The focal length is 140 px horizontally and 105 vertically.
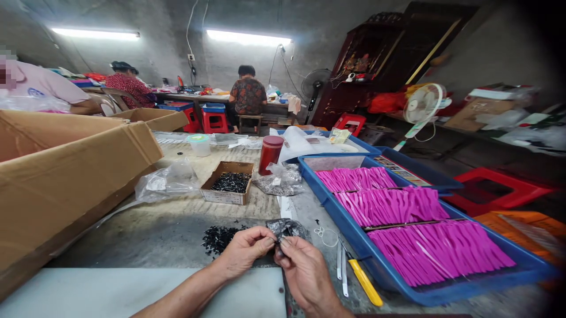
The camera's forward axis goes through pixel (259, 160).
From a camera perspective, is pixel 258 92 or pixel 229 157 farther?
pixel 258 92

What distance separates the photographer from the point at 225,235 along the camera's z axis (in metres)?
0.300

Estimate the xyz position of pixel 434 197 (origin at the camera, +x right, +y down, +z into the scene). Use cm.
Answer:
(43.7, 12.3, 34.4)

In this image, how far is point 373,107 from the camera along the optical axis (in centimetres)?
193.7

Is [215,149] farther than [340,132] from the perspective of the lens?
No

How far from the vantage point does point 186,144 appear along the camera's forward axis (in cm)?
67.3

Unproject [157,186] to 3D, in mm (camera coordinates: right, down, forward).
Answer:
(-255, 84, 338)

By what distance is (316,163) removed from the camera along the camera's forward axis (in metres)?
0.525

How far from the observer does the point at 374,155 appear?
1.968 ft

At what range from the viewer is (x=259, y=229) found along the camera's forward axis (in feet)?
0.781

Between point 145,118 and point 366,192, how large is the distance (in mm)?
1540

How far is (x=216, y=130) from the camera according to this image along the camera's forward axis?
2.315 m

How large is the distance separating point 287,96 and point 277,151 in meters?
2.043

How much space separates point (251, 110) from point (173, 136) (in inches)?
52.94

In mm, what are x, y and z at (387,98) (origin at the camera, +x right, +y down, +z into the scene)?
(1657, -1074, 1796)

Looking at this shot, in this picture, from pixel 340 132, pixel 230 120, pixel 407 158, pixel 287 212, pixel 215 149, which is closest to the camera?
pixel 287 212

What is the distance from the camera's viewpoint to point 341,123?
2.196 meters

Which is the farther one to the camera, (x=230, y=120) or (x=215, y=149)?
(x=230, y=120)

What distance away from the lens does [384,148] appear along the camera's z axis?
3.045ft

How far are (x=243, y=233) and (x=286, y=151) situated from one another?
39.6cm

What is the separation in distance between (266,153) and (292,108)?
2005 mm

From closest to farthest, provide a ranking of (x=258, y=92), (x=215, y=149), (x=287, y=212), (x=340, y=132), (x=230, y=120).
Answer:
(x=287, y=212), (x=215, y=149), (x=340, y=132), (x=258, y=92), (x=230, y=120)

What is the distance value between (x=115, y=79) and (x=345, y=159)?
2.484m
